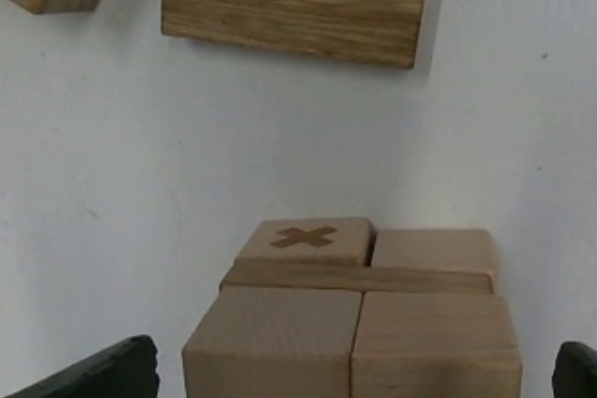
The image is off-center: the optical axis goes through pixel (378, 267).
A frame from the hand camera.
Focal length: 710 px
Compute the offset of the wood block tower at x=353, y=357 from the fingertips (where they meet when closed) in the camera frame, x right, y down, z forward, in millimetres. Answer: 1, -3, -26
